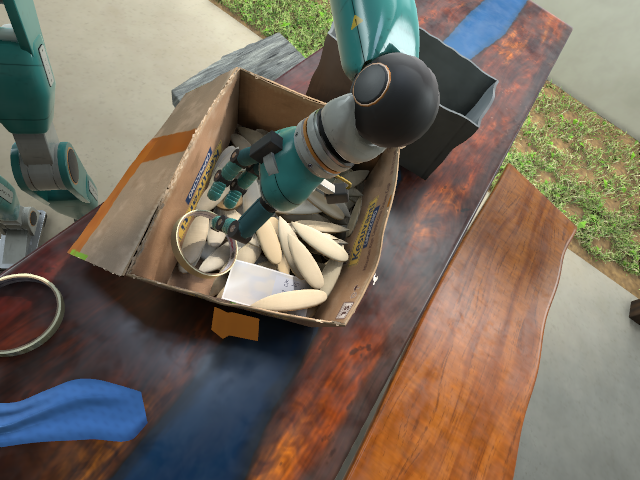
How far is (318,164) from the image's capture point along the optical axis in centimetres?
33.2

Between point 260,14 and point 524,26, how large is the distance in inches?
54.61

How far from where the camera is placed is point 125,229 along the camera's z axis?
15.05 inches

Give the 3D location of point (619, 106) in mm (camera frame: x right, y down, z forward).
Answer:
(1862, -830, 2327)

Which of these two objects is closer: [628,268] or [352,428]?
[352,428]

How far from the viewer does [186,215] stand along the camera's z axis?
425 millimetres

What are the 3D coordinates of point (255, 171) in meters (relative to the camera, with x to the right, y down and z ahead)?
(-0.075, -0.080, 0.437)

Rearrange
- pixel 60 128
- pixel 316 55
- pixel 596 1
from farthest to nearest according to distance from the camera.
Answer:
pixel 596 1, pixel 60 128, pixel 316 55

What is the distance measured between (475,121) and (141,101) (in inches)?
54.52

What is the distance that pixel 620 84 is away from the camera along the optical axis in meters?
2.252

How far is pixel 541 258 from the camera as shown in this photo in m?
1.039

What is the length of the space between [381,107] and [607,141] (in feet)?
8.863

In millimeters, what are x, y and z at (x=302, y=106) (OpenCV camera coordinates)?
(-24, -186, 523)

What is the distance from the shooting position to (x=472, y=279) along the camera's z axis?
940 millimetres

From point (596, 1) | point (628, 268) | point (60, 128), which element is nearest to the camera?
point (60, 128)

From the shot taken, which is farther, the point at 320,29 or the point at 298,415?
the point at 320,29

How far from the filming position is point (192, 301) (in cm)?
44.4

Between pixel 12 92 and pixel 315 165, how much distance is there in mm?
660

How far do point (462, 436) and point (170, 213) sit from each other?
0.704 metres

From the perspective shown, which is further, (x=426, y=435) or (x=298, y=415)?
(x=426, y=435)

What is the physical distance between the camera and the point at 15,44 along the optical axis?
62.8 cm

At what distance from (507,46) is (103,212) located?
1.003 meters

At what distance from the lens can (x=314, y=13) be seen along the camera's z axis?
2.077m
